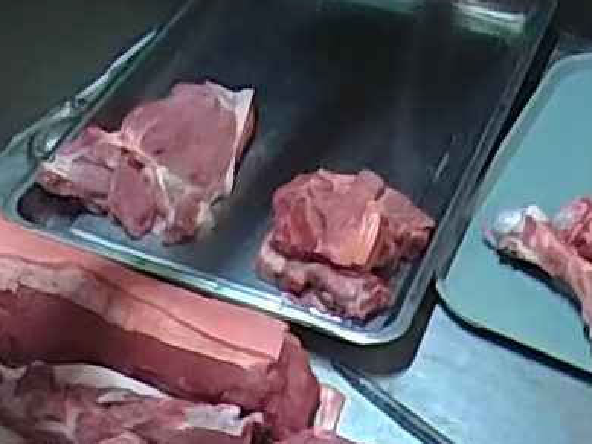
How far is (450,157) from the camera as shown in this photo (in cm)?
96.6

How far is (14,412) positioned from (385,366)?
307 mm

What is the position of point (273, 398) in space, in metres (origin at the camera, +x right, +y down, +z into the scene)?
(-0.017, 0.134, 0.683)

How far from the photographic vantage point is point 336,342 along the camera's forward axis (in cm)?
77.4

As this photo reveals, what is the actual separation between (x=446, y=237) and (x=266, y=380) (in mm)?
253

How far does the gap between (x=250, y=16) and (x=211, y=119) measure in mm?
199

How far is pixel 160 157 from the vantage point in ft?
2.884

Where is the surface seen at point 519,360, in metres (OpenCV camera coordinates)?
(0.192, 0.119, 0.776)

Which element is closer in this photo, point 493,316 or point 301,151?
point 493,316

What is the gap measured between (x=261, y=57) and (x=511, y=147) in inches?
11.39

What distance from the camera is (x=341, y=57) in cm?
117.2

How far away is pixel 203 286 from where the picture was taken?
2.561ft

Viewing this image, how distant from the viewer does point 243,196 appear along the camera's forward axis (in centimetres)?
92.0

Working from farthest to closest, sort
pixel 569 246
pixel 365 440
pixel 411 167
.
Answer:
pixel 411 167
pixel 569 246
pixel 365 440

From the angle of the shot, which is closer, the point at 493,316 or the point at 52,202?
the point at 493,316

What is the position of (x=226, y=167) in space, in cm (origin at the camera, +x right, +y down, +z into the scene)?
(-6.7, -5.2, 90.3)

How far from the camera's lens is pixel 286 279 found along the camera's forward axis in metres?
0.810

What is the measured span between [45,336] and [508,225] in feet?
1.372

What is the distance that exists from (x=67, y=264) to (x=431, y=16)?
623mm

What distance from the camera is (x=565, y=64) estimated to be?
105.4cm

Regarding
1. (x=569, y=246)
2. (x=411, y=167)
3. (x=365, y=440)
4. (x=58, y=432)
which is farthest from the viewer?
(x=411, y=167)

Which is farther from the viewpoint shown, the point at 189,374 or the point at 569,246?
the point at 569,246

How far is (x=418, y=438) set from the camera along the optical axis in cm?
72.4
